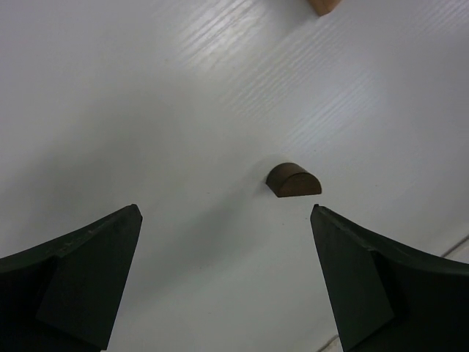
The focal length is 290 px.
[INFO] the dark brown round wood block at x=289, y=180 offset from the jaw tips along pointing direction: 4.7 cm
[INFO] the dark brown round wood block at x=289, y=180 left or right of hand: Right
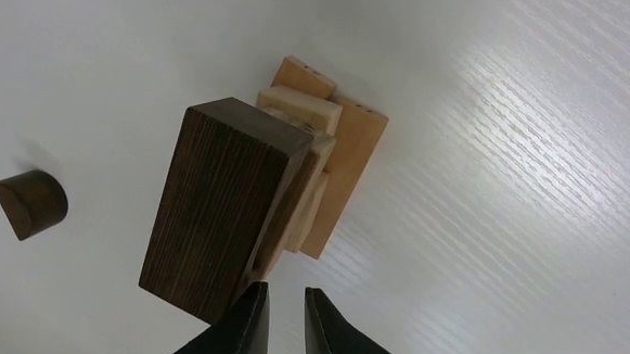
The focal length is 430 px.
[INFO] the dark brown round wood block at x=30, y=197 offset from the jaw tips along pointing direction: 9.0 cm
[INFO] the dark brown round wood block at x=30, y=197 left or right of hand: Left
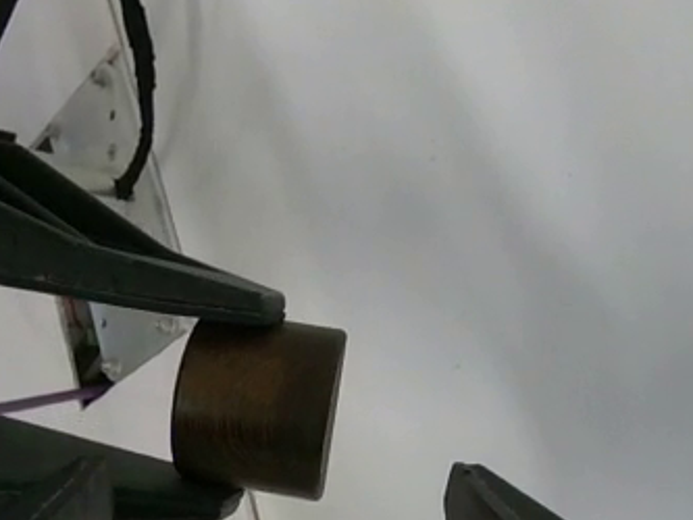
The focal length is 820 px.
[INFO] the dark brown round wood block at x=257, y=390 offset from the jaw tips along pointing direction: 1.7 cm
